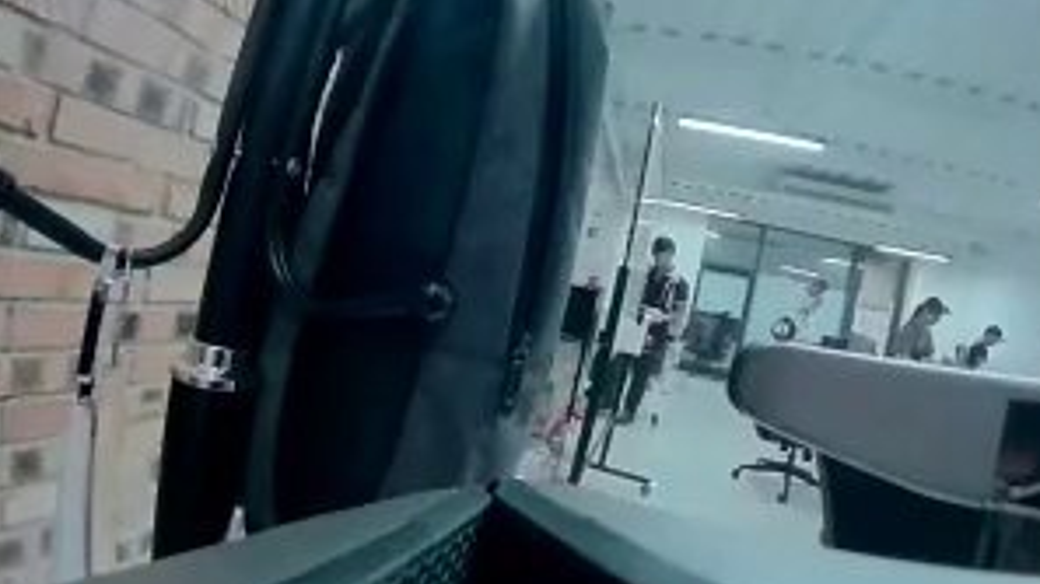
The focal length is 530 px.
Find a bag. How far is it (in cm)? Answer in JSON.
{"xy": [442, 218], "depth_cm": 24.8}
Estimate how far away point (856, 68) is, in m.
3.033
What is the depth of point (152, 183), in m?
0.623
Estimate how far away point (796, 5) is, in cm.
260.8
